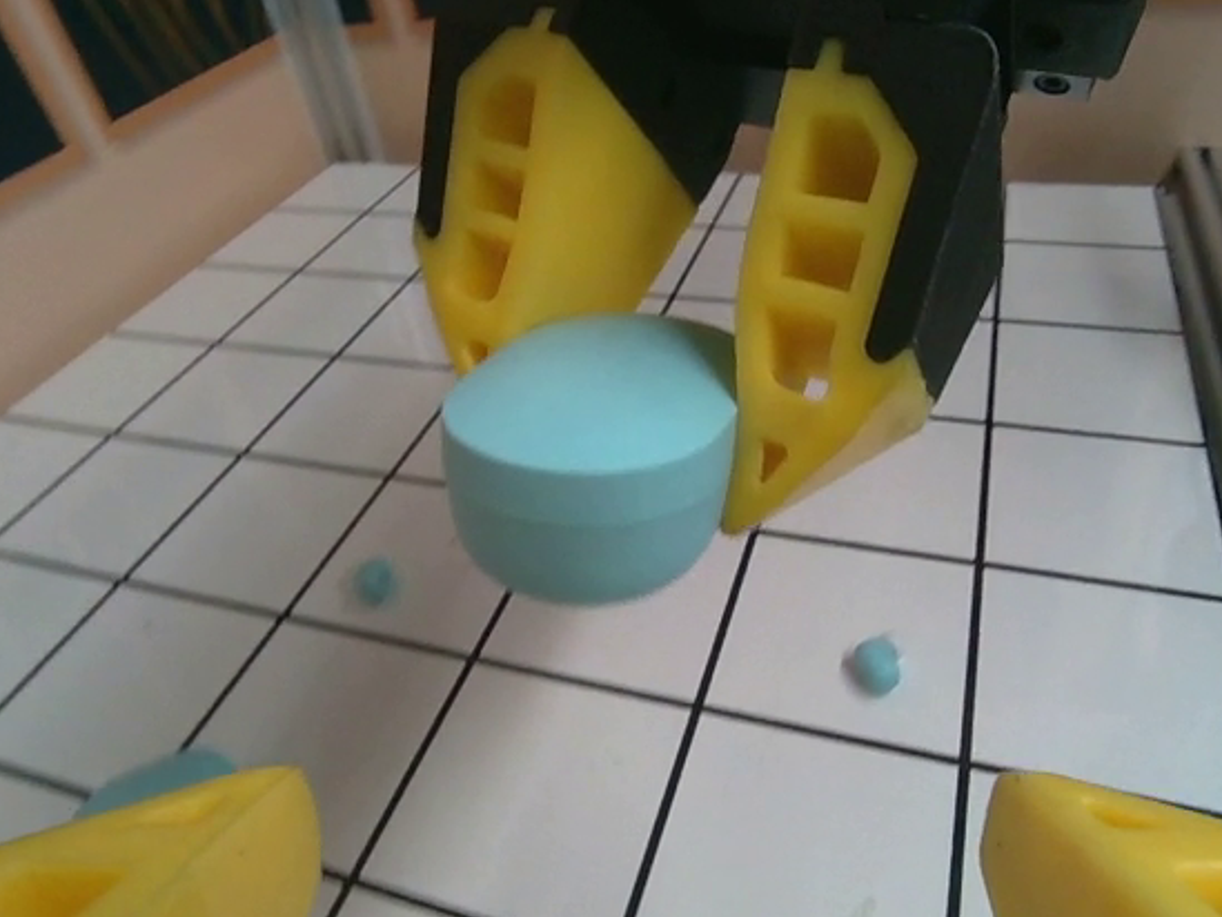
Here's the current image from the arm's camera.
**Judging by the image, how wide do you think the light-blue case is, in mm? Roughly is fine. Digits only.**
39

